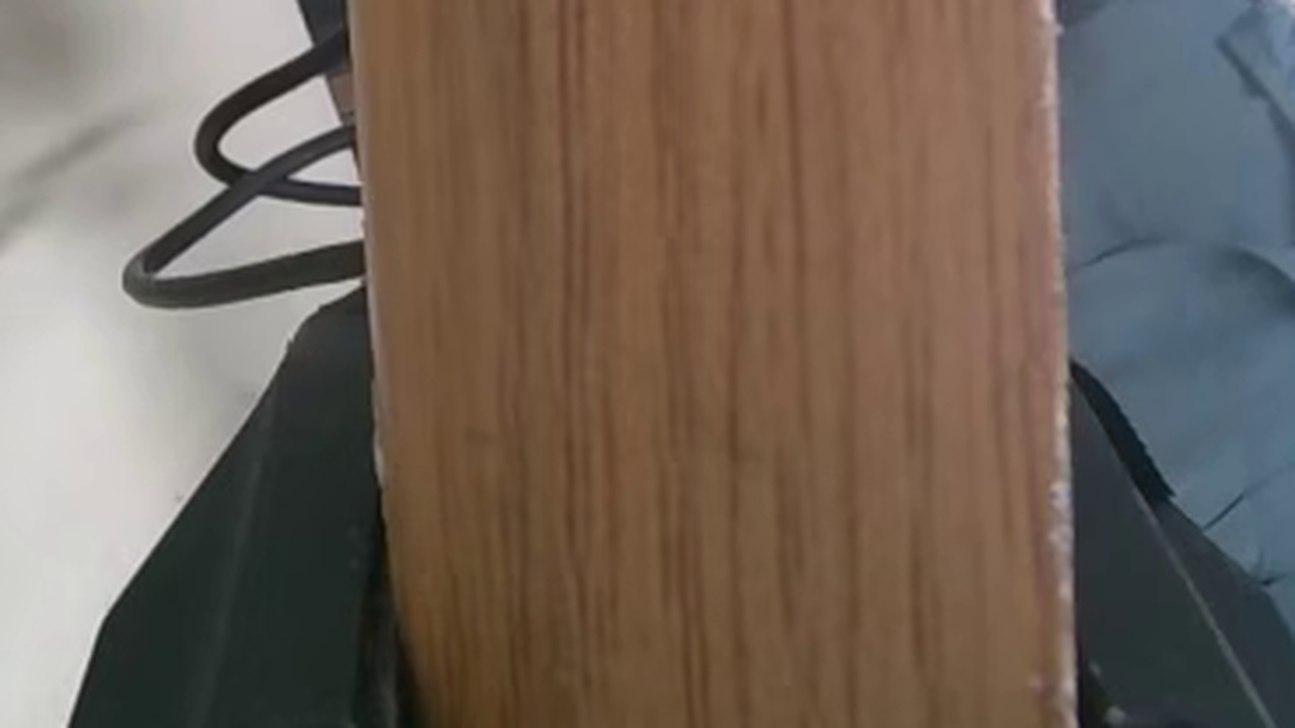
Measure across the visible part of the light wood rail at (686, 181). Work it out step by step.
Real size: about 3.0 cm
Edges: (370, 196), (1056, 165)
Apparent size = sqrt((1056 - 370)^2 + (196 - 165)^2) = 687 px
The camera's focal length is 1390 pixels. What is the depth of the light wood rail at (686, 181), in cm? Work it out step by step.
Depth = focal length * real size / apparent size = 1390 * 3.0 / 687 = 6.1 cm
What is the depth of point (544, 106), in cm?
6.0
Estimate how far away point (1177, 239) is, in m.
0.91
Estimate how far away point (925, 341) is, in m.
0.06
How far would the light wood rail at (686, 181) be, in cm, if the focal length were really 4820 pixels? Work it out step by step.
Depth = focal length * real size / apparent size = 4820 * 3.0 / 687 = 21.0 cm
